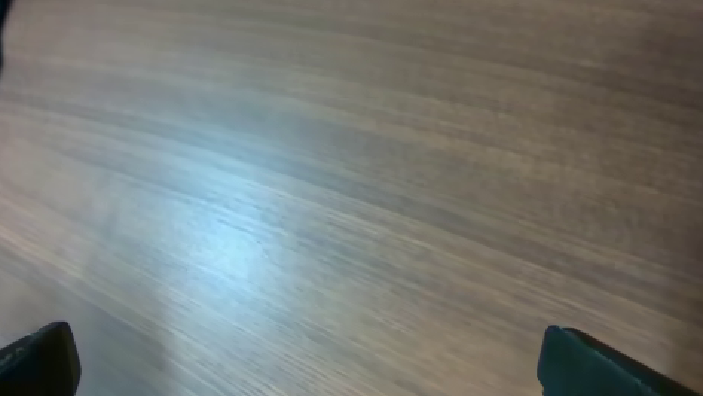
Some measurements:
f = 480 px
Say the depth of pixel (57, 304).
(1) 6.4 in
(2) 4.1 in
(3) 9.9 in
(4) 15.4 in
4
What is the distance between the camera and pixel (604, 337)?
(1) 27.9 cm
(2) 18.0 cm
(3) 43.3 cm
1
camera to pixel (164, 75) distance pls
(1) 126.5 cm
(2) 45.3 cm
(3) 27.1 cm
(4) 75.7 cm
2
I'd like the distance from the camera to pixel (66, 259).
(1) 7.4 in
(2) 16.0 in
2
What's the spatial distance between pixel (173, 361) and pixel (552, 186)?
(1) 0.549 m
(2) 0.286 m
2
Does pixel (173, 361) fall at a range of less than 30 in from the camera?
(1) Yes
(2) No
1
